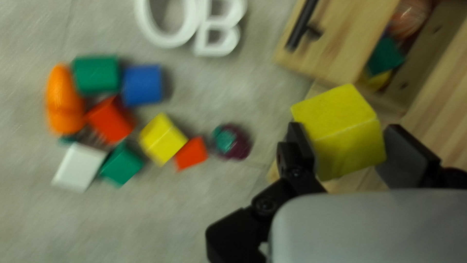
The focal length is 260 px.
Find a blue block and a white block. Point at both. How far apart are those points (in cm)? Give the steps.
Blue block: at (141, 89), depth ≈ 28.8 cm
White block: at (83, 160), depth ≈ 30.4 cm
Offset in the image plane ≈ 10.9 cm
Depth offset = 30.4 − 28.8 = 1.6 cm
Distance = √(offset in the image plane² + depth offset²) = √(10.9² + 1.6²) = 11.0 cm
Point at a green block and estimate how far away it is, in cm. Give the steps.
Position in the image: (96, 71)
Opposite edges: (94, 56), (98, 94)
Span in the image = √((98 − 94)² + (94 − 56)²) = 38 px
True span ≈ 3.9 cm
Distance from the camera = focal length × true span ÷ span in the image = 260 × 3.9 ÷ 38 = 26.7 cm
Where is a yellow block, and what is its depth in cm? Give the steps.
Position in the image: (336, 115)
Opposite edges: (325, 92), (357, 170)
Span in the image = √((357 − 325)² + (170 − 92)²) = 84 px
True span ≈ 5.2 cm
Distance from the camera = focal length × true span ÷ span in the image = 260 × 5.2 ÷ 84 = 16.1 cm
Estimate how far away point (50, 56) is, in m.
0.274
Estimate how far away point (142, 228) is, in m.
0.403
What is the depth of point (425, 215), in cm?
7.3
